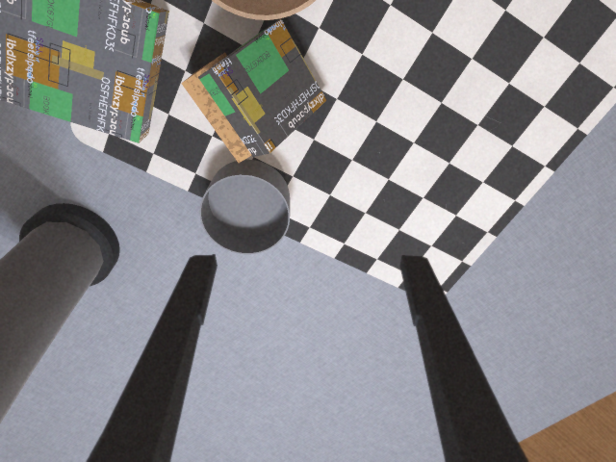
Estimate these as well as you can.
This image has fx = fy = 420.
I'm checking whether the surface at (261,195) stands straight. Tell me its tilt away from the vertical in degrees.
90 deg
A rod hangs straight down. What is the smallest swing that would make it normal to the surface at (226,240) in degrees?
89 deg
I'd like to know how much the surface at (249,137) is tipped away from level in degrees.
44 deg
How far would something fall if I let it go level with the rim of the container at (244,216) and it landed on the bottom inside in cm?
3.2 centimetres
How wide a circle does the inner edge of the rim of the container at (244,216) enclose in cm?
7.8 centimetres
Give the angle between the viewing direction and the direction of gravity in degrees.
30 deg
